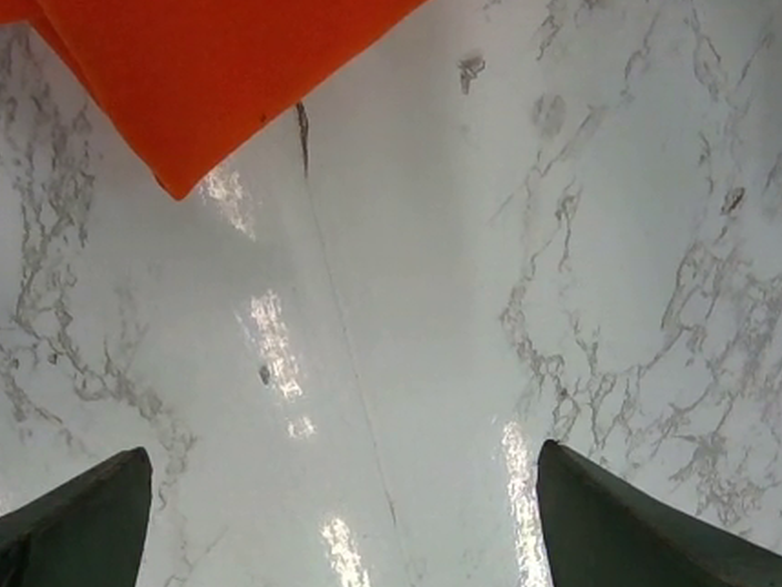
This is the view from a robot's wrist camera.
<question>How far is the orange cloth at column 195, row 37 from the end effector fingertips in cm?</question>
<answer>around 9.0 centimeters</answer>
